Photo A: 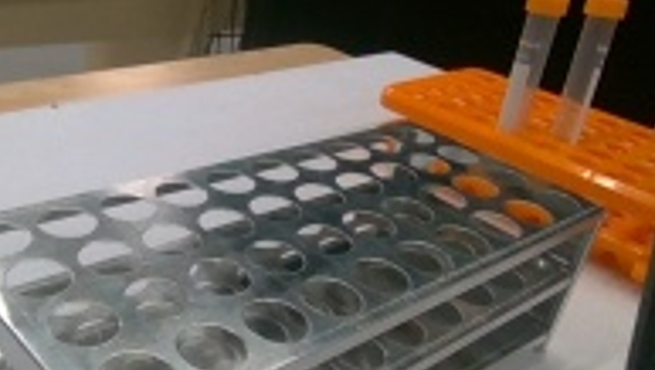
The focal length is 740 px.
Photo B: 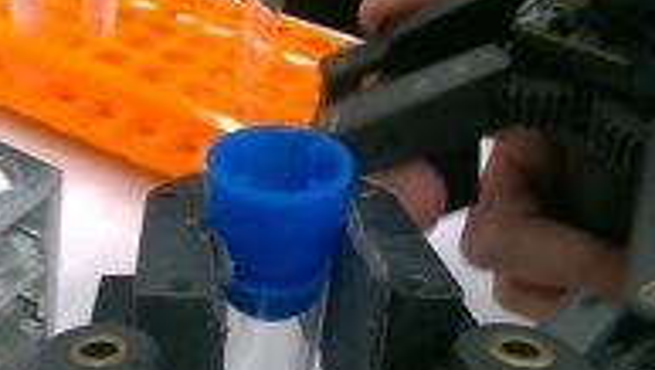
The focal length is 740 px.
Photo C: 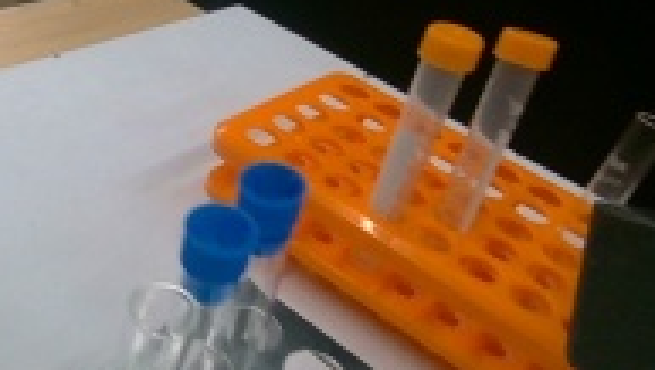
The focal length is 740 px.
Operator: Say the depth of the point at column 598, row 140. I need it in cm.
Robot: 111.5
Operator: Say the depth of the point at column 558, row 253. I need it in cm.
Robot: 34.9
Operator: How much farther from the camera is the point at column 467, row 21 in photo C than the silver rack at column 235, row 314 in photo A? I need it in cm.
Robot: 97.6
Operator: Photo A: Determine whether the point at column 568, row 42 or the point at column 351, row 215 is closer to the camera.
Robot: point at column 351, row 215
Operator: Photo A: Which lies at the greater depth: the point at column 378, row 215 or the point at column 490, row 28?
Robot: point at column 490, row 28
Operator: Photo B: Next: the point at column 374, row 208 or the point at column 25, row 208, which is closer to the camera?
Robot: point at column 374, row 208
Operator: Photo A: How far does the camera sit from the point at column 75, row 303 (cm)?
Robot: 18.9
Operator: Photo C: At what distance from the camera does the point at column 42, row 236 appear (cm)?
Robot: 31.3
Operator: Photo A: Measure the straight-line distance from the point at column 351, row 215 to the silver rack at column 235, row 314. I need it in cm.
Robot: 8.1
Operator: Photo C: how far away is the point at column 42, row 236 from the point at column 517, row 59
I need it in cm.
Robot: 21.1
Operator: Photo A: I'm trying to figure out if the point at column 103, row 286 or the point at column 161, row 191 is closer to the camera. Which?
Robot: point at column 103, row 286
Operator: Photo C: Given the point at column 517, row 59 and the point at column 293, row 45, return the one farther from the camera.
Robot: point at column 293, row 45
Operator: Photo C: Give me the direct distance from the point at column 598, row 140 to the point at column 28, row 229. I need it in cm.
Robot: 94.8
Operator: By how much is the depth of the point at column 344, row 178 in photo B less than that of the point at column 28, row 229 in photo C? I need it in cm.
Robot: 21.7
